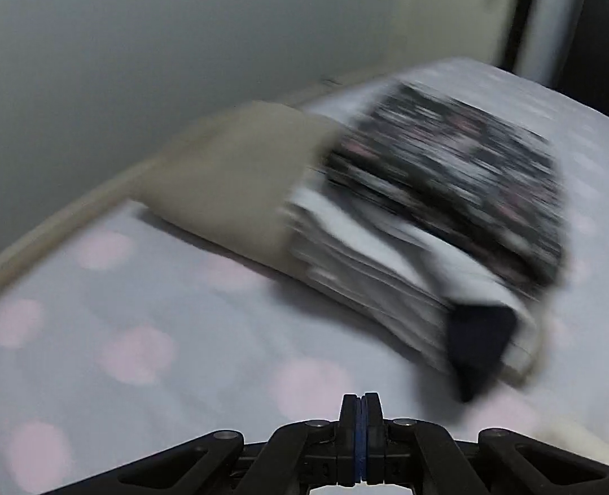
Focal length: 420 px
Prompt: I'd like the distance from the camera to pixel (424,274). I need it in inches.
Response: 13.4 inches

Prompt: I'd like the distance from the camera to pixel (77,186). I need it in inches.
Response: 47.4 inches

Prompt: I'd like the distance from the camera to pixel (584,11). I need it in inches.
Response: 67.0 inches

